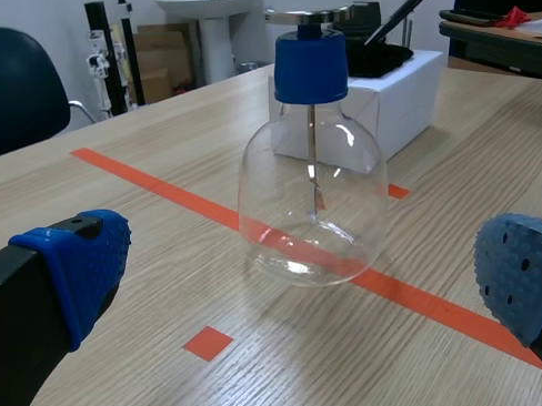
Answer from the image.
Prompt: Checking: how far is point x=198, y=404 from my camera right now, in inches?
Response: Somewhere near 8.0 inches.

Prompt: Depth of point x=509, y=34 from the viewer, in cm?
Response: That's 90.8 centimeters.

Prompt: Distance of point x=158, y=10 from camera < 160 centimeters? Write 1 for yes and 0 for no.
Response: 0

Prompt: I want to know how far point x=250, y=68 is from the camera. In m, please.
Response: Somewhere near 2.686 meters.

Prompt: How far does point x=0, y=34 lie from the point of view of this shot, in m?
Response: Approximately 0.790 meters.

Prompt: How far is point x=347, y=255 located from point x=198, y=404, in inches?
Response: Best guess: 4.4 inches.

